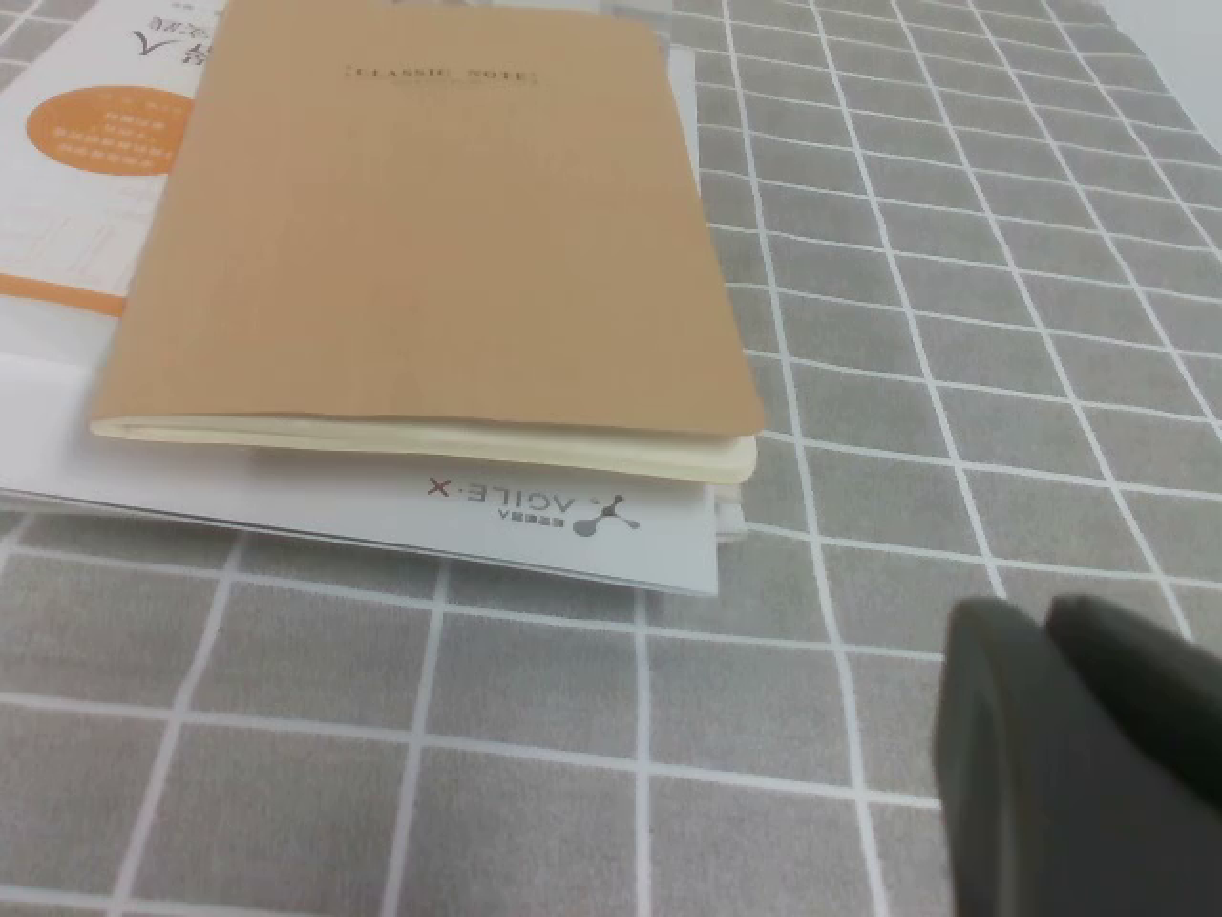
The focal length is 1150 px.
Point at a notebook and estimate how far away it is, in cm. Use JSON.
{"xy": [430, 230], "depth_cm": 28.9}
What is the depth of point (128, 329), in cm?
25.0
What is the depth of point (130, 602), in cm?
25.5
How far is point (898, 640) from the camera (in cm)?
28.4
